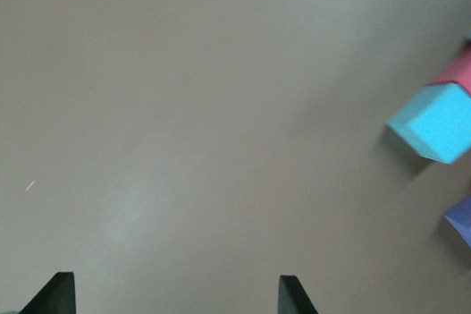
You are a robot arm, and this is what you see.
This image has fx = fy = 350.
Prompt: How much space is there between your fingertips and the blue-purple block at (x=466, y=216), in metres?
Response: 0.380 metres

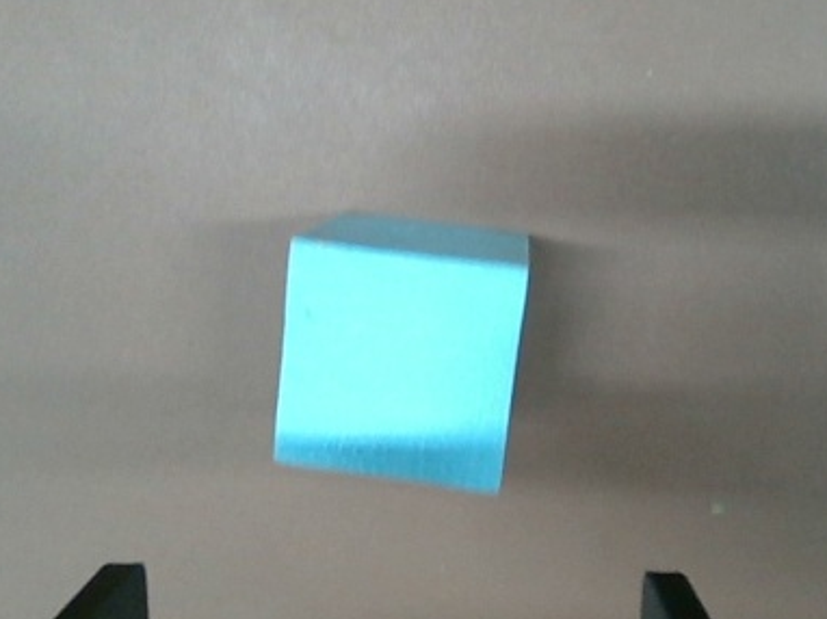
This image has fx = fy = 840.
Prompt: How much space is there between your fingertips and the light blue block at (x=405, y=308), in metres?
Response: 0.073 metres

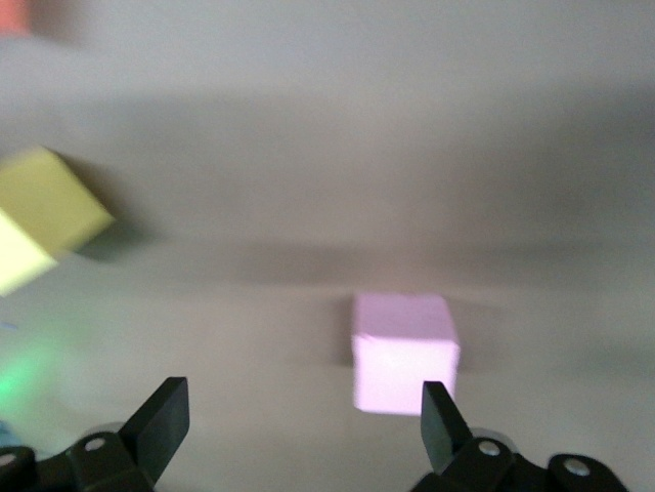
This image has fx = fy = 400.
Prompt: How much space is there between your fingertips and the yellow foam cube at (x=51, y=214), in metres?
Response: 0.212 metres

